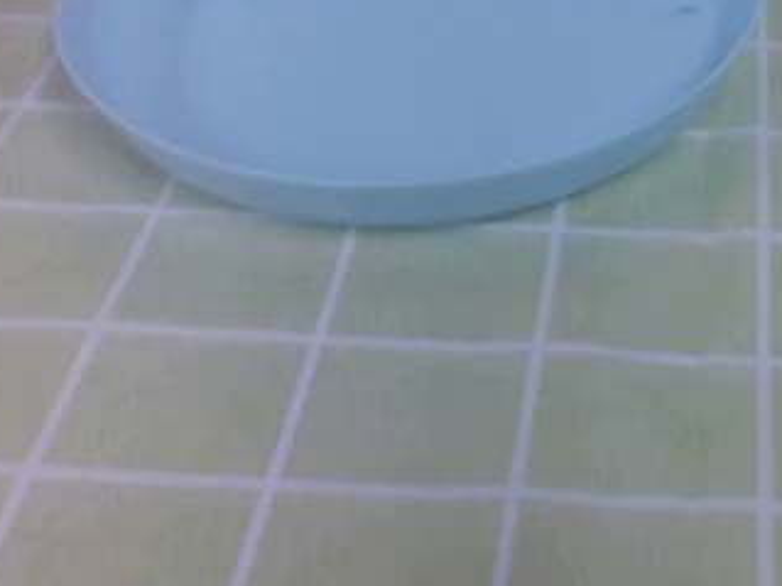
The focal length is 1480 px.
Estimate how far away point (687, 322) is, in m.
0.336
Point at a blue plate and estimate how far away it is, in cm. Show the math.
Pixel: (410, 13)
Opposite edges: (55, 38), (757, 6)
Apparent span = √((757 − 55)² + (38 − 6)²) = 703 px
Actual span ≈ 18.9 cm
Distance = focal length × actual span / apparent span = 1480 × 18.9 / 703 = 39.8 cm
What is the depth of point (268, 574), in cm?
28.4
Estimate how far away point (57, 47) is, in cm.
38.8
